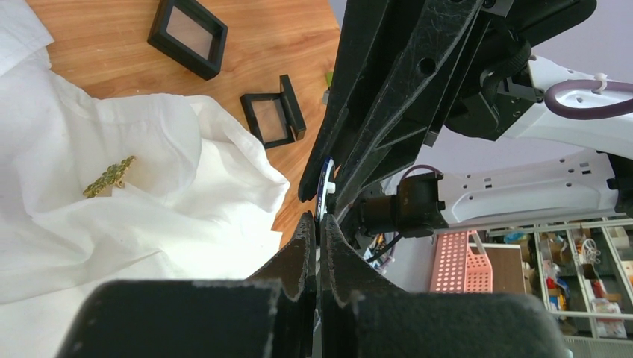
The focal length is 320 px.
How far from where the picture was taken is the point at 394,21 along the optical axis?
0.530ft

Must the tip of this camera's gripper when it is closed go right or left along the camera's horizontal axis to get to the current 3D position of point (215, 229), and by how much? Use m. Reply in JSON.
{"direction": "left", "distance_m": 0.075}

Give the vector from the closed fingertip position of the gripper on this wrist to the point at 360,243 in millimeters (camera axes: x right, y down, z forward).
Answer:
(65, 84, 386)

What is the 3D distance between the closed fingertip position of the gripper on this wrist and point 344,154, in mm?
37

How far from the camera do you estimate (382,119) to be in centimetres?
14.9

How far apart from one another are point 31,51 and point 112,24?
0.289ft

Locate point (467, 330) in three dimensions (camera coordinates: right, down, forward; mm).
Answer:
(14, 14, 31)

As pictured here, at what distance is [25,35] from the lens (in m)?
0.211

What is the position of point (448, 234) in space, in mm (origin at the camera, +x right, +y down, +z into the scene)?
(338, 141, 864)

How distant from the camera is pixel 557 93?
264 mm

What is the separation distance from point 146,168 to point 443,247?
0.781m

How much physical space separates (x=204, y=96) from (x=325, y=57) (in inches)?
13.48

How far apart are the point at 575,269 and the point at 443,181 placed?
15.592 feet

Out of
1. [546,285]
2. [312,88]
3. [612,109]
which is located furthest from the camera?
[546,285]

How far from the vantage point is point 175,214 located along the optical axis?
0.209 metres

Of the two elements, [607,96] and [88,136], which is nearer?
[88,136]

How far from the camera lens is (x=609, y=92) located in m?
0.274

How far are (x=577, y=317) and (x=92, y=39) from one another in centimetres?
481.0

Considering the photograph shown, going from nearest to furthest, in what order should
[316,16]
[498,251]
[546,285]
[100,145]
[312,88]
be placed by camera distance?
[100,145] < [312,88] < [316,16] < [498,251] < [546,285]

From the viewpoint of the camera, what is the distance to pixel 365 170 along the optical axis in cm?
16.0

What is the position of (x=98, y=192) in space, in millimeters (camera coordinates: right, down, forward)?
(-138, 6, 197)

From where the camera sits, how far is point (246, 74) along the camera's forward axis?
0.405 m

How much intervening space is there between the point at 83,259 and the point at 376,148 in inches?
7.40

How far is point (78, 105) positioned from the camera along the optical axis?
23.6cm

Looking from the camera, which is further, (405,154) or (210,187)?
(210,187)

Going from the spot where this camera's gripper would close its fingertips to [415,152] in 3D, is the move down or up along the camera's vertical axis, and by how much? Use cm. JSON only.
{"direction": "up", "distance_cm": 3.5}

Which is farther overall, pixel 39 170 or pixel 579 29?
pixel 579 29
